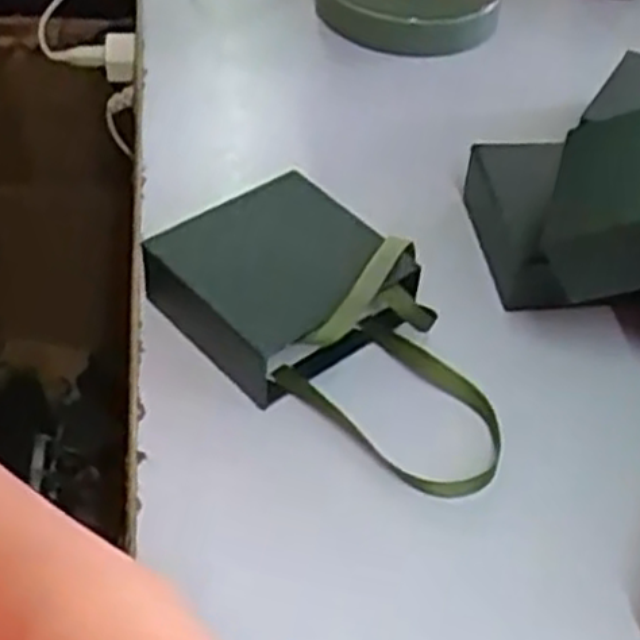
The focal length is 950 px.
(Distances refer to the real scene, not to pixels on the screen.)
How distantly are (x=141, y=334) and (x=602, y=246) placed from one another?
20.6cm

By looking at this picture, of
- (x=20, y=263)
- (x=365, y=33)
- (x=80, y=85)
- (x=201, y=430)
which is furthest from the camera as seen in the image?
(x=20, y=263)

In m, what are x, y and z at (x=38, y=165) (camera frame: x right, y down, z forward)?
(-0.336, -0.184, 1.143)

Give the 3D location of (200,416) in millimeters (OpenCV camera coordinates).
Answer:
(-52, 42, 411)

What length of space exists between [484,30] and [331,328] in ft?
1.088

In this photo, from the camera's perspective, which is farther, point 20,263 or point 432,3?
point 20,263

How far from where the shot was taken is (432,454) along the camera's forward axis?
0.389m

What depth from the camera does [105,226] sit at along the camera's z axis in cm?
118.9

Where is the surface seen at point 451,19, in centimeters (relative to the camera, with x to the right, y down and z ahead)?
(8.4, -19.2, 60.7)

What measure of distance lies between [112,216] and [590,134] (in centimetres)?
81.0

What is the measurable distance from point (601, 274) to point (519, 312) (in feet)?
0.211

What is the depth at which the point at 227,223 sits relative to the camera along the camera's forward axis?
0.456m

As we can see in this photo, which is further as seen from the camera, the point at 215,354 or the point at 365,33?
the point at 365,33

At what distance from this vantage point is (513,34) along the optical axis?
0.662m

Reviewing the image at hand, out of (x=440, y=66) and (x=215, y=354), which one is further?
(x=440, y=66)

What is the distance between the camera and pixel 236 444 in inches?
15.76

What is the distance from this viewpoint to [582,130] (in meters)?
0.478

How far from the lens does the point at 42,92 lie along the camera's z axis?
1.059 meters

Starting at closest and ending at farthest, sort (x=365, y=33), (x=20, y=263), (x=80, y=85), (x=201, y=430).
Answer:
(x=201, y=430)
(x=365, y=33)
(x=80, y=85)
(x=20, y=263)

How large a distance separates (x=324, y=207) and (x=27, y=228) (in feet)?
2.714

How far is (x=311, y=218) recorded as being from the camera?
17.83 inches

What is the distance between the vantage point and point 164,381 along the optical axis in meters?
0.425

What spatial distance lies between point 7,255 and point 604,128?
92.1 centimetres
